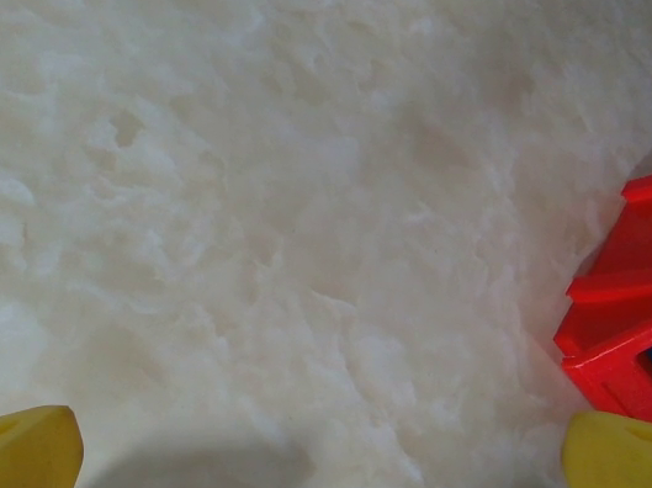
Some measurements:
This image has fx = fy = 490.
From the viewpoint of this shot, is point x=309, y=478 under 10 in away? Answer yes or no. yes
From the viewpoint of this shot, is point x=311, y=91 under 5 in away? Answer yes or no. no
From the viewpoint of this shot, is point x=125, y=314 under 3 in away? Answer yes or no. no
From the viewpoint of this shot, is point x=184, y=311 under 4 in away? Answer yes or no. no
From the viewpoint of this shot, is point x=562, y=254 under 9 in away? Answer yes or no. no
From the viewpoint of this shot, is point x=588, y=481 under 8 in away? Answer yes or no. yes
